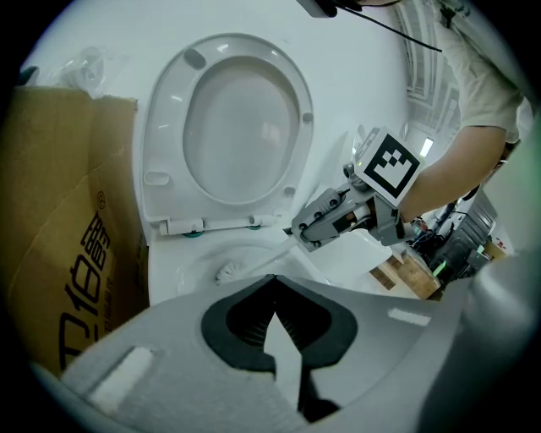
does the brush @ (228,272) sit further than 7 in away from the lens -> yes
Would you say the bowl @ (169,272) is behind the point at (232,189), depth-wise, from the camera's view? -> no
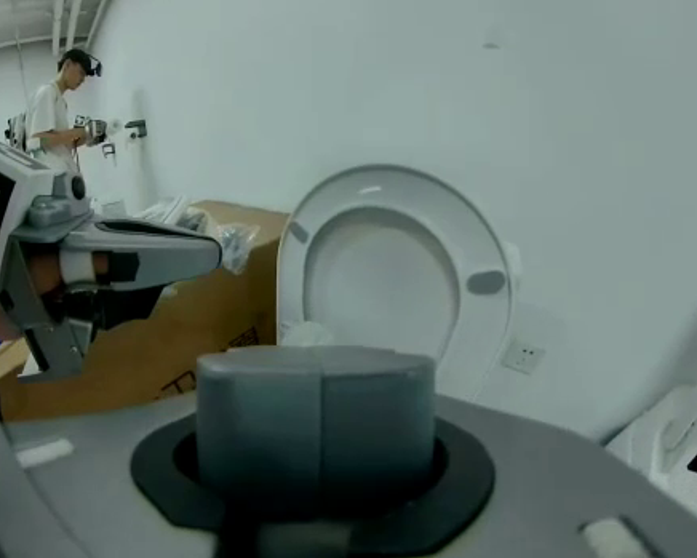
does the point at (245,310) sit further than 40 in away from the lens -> no
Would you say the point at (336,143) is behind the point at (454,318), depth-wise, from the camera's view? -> yes
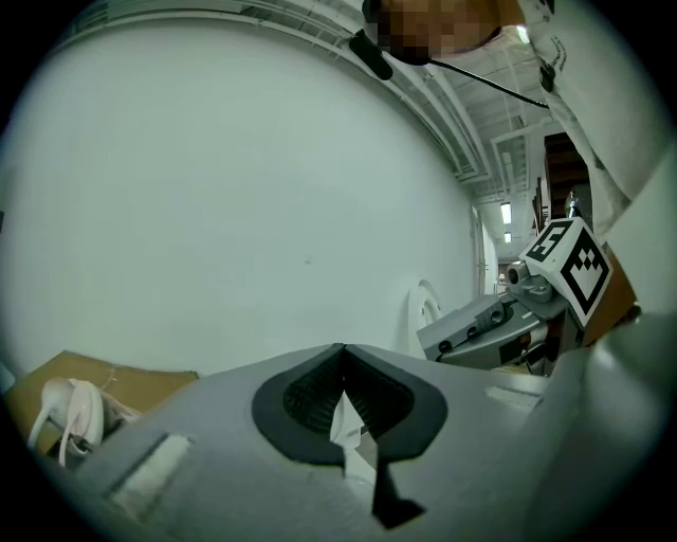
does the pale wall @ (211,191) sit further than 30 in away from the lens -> no
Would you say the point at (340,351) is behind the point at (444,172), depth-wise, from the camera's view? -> no
